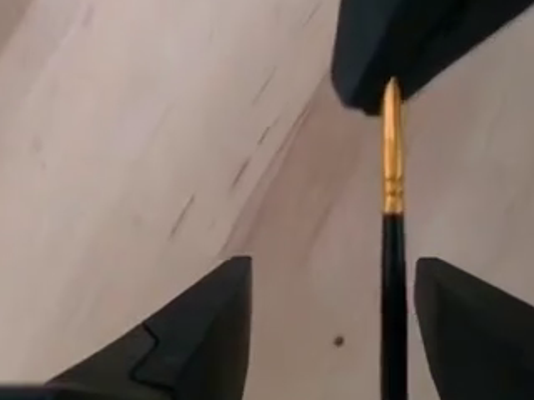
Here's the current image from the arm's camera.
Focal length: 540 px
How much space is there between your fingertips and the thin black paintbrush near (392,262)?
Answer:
about 1.5 cm
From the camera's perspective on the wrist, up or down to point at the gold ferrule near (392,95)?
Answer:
up
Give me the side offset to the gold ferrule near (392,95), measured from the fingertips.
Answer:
right by 0.9 cm
